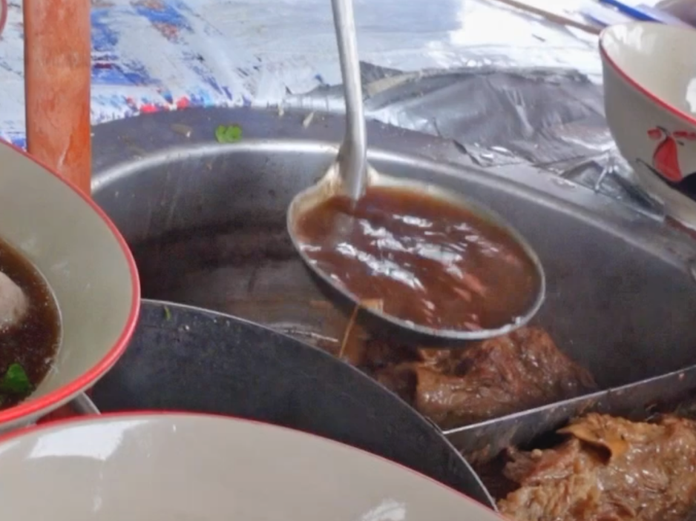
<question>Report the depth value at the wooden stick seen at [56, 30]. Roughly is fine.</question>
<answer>Estimated at 21 inches.</answer>
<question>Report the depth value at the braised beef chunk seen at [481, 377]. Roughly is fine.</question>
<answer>Estimated at 25 inches.</answer>
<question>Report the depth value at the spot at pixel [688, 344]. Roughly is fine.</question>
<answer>Estimated at 28 inches.</answer>
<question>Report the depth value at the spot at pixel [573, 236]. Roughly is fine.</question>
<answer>Estimated at 30 inches.</answer>
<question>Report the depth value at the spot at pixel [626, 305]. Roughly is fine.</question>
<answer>Estimated at 29 inches.</answer>
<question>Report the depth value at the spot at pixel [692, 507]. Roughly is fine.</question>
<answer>Estimated at 25 inches.</answer>
